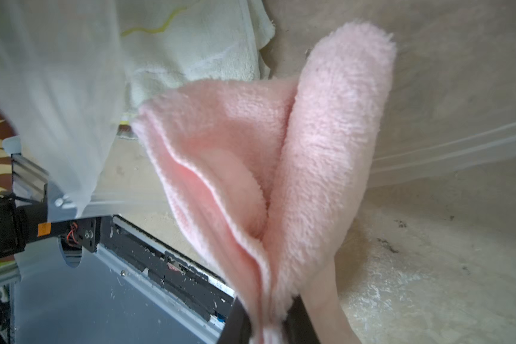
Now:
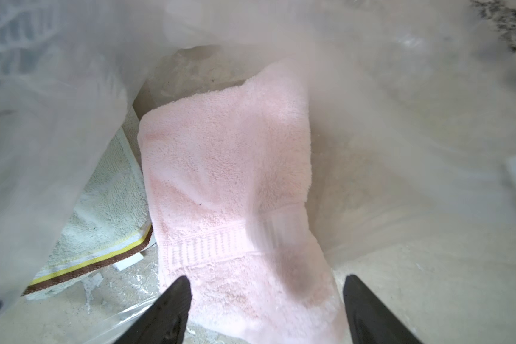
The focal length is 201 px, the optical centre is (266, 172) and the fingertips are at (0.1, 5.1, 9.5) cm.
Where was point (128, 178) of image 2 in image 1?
[243, 49]
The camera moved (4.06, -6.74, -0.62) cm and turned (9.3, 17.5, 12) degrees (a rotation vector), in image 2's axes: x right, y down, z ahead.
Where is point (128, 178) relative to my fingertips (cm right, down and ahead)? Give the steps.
Same point in image 1: (243, 49)
Lens distortion: small, but non-square pixels can throw off triangulation
Depth by eye ≈ 18.5 cm
Right of the camera = (x - centre x) × depth / focal length = (128 - 266) × 18.5 / 201 = -12.7 cm
Down from the camera = (y - centre y) × depth / focal length = (178 - 172) × 18.5 / 201 = 0.6 cm
Offset = (right, down, depth) - fingertips = (-12.7, 0.6, 18.5) - (0.1, 5.1, 9.5) = (-12.8, -4.5, 9.0) cm
Between the fingers? no
